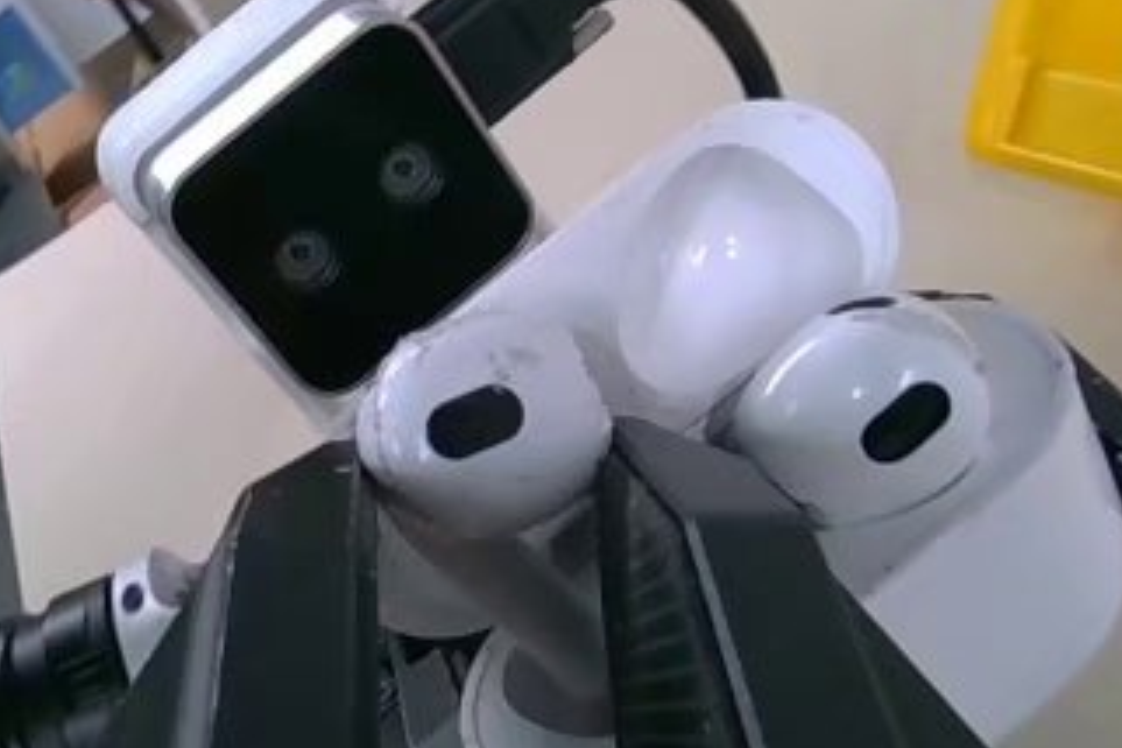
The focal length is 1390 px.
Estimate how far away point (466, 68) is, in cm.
19.4
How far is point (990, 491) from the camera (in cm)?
12.1
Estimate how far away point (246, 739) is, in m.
0.065
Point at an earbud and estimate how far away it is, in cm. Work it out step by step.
Position in the image: (865, 421)
Edges: (792, 336), (943, 487)
Span in pixels = sqrt((943 - 792)^2 + (487 - 336)^2) = 214 px
Actual span ≈ 1.9 cm
Depth = focal length * actual span / span in pixels = 1390 * 1.9 / 214 = 12.3 cm
